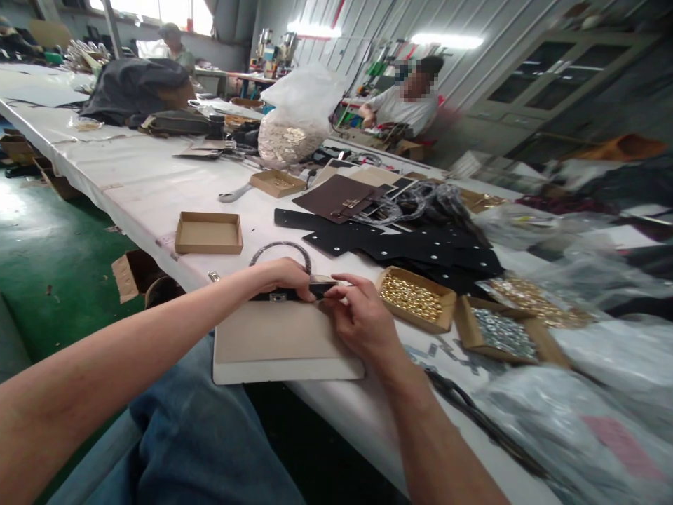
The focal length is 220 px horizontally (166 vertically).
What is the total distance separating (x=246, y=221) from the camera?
1.893 feet

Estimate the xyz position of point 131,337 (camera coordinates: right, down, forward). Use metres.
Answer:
(-0.163, 0.097, 0.133)

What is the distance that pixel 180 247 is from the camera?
1.289ft

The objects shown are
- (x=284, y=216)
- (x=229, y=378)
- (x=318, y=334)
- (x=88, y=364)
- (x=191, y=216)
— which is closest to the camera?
(x=88, y=364)

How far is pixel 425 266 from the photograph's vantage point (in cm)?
61.8

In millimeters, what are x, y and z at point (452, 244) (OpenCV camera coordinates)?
(255, -25, 693)

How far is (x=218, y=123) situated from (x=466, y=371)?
138.3 cm

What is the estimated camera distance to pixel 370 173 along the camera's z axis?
842 millimetres

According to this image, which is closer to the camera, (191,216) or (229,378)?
(229,378)

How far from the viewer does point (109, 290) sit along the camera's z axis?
0.771 meters

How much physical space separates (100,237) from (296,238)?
142.0cm

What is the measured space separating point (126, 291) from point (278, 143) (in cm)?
104.2

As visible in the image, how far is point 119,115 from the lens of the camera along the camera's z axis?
0.723 metres

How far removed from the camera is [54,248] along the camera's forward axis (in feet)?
2.595

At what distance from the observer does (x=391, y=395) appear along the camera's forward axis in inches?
13.37

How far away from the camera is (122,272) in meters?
0.684

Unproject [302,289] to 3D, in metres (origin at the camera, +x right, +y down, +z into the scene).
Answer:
(-0.056, 0.085, 0.383)

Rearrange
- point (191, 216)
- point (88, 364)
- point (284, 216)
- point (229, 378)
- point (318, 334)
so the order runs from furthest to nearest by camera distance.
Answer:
1. point (284, 216)
2. point (191, 216)
3. point (318, 334)
4. point (229, 378)
5. point (88, 364)

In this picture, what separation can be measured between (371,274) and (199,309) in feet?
1.496

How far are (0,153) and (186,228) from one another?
2594mm

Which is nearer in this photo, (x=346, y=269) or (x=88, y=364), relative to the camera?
(x=88, y=364)

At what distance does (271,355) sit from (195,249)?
0.309 meters

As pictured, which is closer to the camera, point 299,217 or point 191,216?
point 191,216
